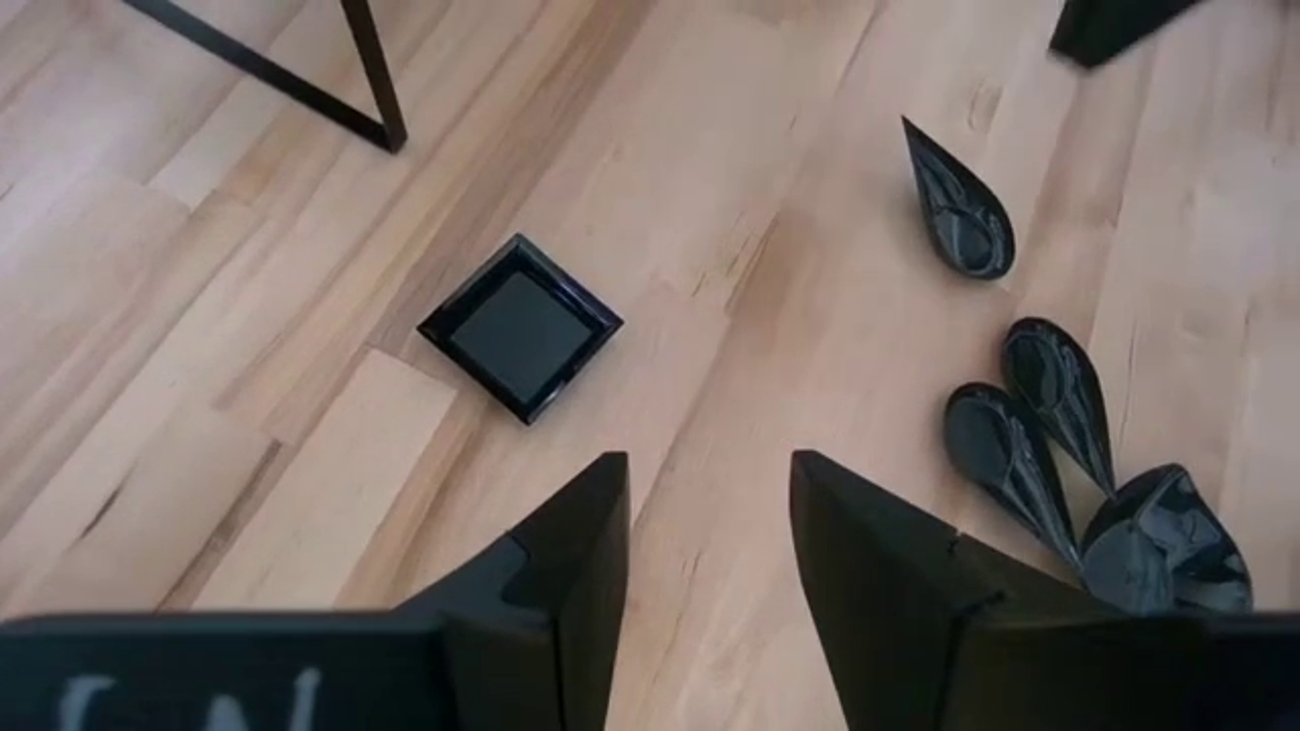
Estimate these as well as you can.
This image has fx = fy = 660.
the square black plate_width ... 6.1 cm.
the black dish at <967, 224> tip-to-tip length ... 7.7 cm.
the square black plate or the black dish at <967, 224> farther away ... The black dish.
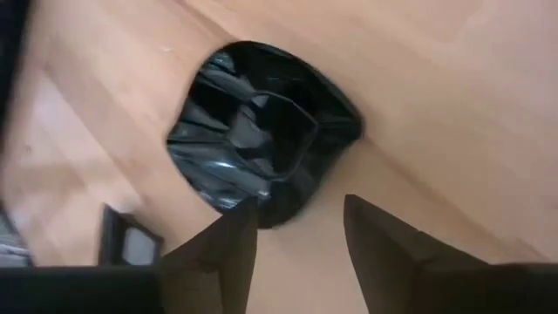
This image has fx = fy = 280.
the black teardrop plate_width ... 7.5 cm.
